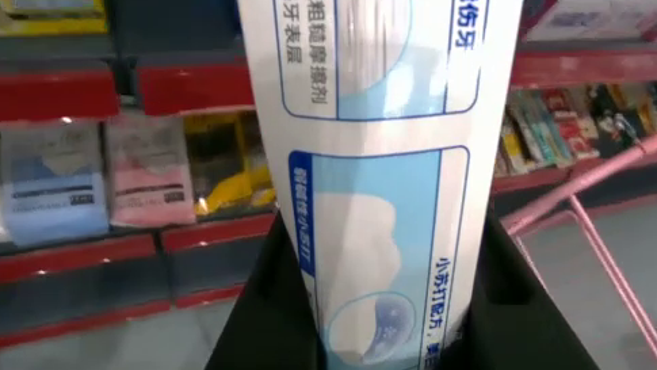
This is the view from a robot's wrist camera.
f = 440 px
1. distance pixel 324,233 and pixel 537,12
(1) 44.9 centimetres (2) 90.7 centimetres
1
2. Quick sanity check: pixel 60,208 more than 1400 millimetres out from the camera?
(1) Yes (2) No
2
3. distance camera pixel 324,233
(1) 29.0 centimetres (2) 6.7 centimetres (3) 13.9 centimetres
2
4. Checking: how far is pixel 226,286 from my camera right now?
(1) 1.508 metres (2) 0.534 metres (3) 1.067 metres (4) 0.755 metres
3
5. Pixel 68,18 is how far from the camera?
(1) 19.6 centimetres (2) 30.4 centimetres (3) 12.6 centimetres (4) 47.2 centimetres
2
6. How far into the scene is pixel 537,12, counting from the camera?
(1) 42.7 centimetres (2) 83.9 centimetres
1
